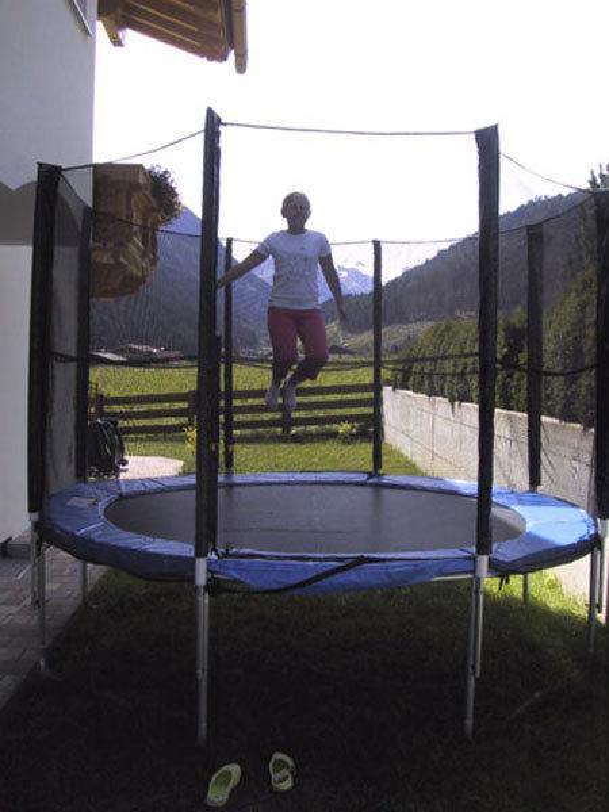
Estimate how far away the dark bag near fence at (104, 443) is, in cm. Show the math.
Edges: (105, 416), (107, 477)
True span ≈ 35.6 cm
Apparent span = √((107 − 105)² + (477 − 416)²) = 61 px
Focal length ≈ 760 px
Depth = focal length × true span ÷ apparent span = 760 × 35.6 ÷ 61 = 443.5 cm
